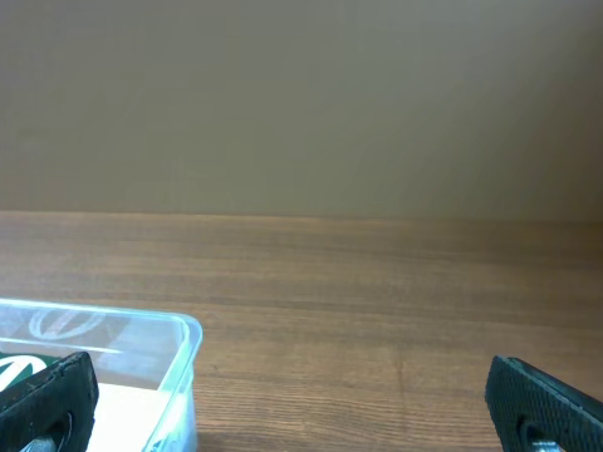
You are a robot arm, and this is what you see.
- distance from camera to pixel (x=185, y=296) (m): 0.449
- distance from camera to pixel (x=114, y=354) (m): 0.274
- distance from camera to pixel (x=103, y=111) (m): 0.581
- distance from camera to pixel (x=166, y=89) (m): 0.565
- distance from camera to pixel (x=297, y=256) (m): 0.534
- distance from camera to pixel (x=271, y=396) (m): 0.326
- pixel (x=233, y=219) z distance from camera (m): 0.635
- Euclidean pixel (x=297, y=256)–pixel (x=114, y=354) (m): 0.290
